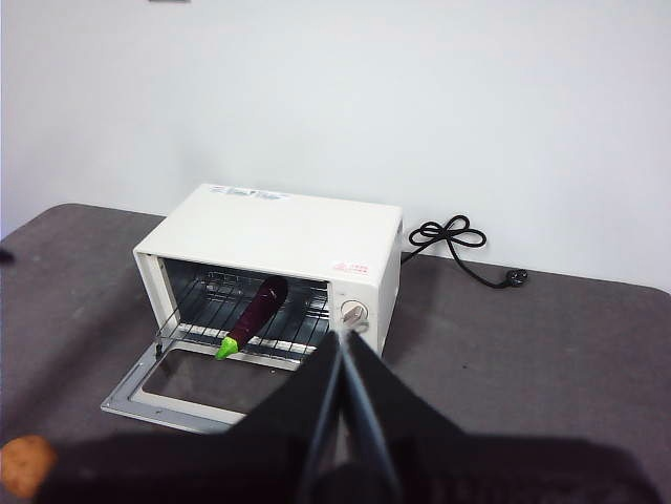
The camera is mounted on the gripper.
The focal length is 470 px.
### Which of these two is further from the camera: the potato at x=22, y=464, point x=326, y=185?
point x=326, y=185

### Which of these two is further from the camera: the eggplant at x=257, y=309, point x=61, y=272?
point x=61, y=272

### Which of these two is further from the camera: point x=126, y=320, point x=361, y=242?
point x=126, y=320

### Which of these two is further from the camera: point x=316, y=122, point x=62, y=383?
point x=316, y=122

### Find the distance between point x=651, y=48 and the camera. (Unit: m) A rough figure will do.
0.70 m

